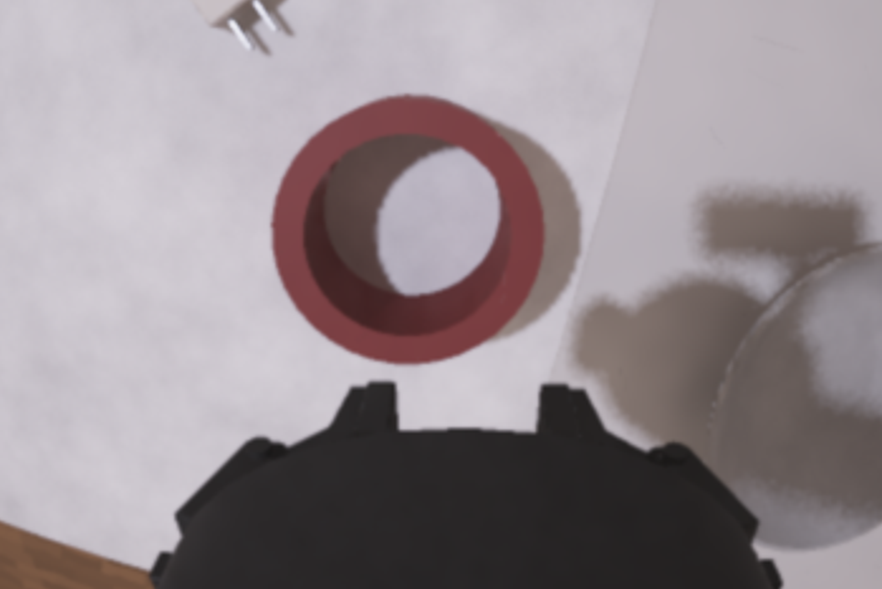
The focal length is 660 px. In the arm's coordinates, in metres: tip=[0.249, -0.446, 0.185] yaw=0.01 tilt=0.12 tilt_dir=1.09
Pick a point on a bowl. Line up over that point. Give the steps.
Bowl: pixel (850, 395)
Going straight down, the gripper lands at: (449, 228)
Offset right in the image: about 0.222 m
Offset up in the image: about -0.092 m
Image right, in the arm's axes = (cos(yaw), sin(yaw)) = (cos(0.01), sin(0.01)) = (1.000, 0.010)
Image up, in the arm's axes = (-sin(yaw), cos(yaw)) = (-0.010, 1.000)
Move = offset right * image right + offset up * image up = 0.222 * (1.000, 0.010) + (-0.092) * (-0.010, 1.000) = (0.223, -0.090) m
Goal = tip + move = (0.249, -0.446) + (0.223, -0.090) = (0.472, -0.536) m
Distance to move = sqrt(0.223^2 + (-0.090)^2) = 0.240 m
Lined up before the move (within 0.02 m)? 0.240 >= 0.02, so no
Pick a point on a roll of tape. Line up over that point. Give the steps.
Roll of tape: pixel (380, 309)
Going straight down, the gripper lands at: (449, 228)
Offset right in the image: about -0.029 m
Offset up in the image: about -0.029 m
Image right, in the arm's axes = (cos(yaw), sin(yaw)) = (cos(0.01), sin(0.01)) = (1.000, 0.010)
Image up, in the arm's axes = (-sin(yaw), cos(yaw)) = (-0.010, 1.000)
Move = offset right * image right + offset up * image up = -0.029 * (1.000, 0.010) + (-0.029) * (-0.010, 1.000) = (-0.029, -0.029) m
Goal = tip + move = (0.249, -0.446) + (-0.029, -0.029) = (0.220, -0.475) m
Distance to move = sqrt((-0.029)^2 + (-0.029)^2) = 0.041 m
Lined up before the move (within 0.02 m)? 0.041 >= 0.02, so no
